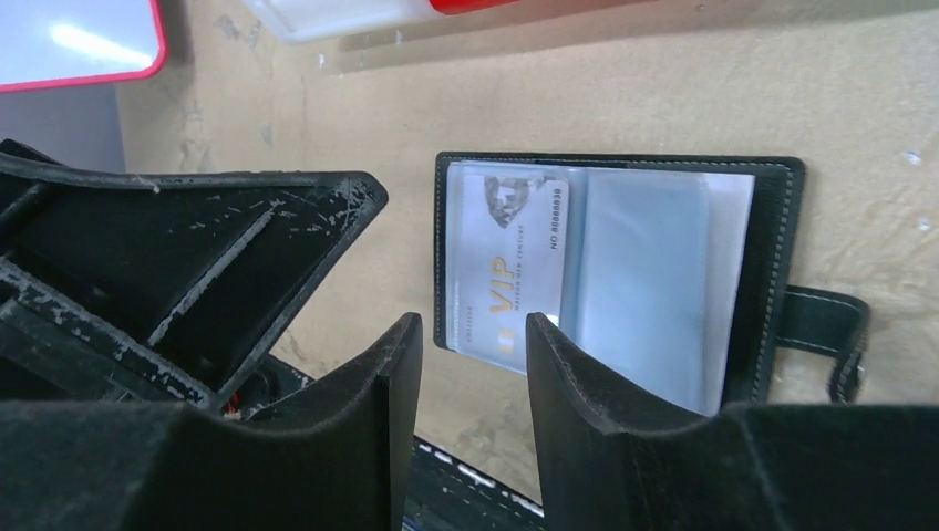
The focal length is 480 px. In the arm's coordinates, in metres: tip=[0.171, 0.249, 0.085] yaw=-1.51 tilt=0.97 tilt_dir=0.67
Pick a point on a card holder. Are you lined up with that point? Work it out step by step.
Card holder: at (809, 320)
Going straight down, the gripper lands at: (574, 292)
Gap right in the picture ≈ 0.080 m
Gap up in the picture ≈ -0.002 m
Picture right, in the arm's axes = (cos(yaw), sin(yaw)) = (cos(-1.51), sin(-1.51)) = (0.061, -0.998)
Picture up, in the arm's axes = (-sin(yaw), cos(yaw)) = (0.998, 0.061)
Move = gap right × picture right + gap up × picture up = 0.080 × (0.061, -0.998) + (-0.002) × (0.998, 0.061) = (0.003, -0.080) m
Goal = tip + move = (0.171, 0.249) + (0.003, -0.080) = (0.174, 0.169) m
Distance to move = √(0.003² + (-0.080)²) = 0.080 m
Lined up (within 0.02 m)? 0.080 ≥ 0.02, so no
